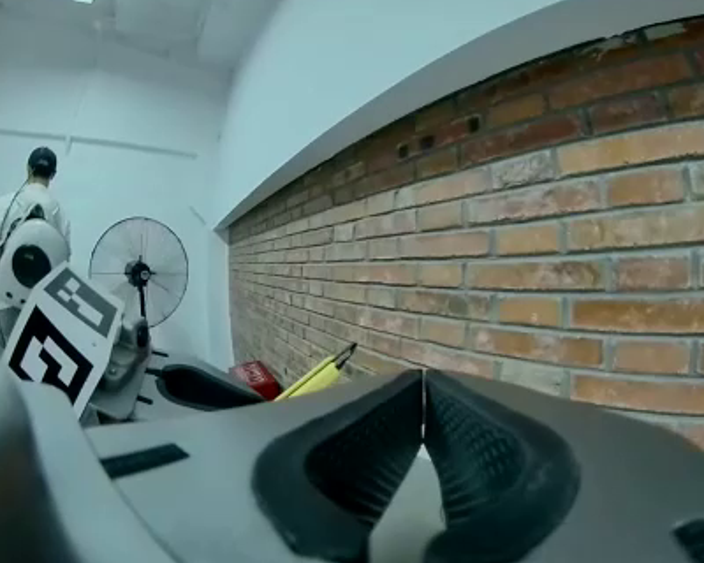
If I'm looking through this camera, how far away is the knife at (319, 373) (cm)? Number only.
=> 22.1
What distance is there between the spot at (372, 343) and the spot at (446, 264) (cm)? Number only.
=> 31.3
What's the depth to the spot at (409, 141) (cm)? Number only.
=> 54.2
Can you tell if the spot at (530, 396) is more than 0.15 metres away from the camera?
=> No.
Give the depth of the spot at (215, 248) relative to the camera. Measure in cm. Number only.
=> 234.4
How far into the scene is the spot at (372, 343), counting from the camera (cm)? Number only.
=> 69.8
